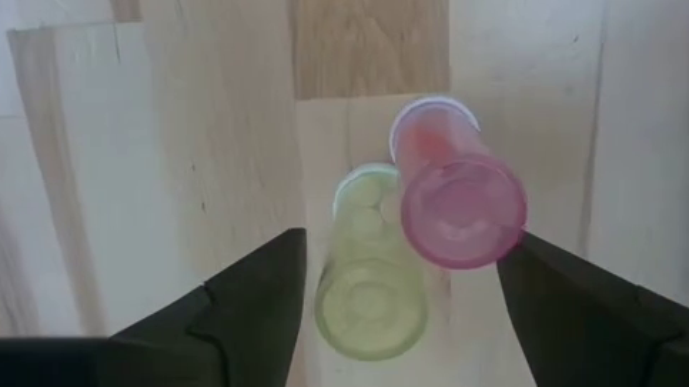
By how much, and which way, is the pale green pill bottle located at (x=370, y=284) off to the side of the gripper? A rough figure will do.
Left by 0.01 metres
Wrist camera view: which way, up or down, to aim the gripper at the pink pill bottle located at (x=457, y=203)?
Up
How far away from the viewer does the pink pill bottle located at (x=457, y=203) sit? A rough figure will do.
About 0.08 metres
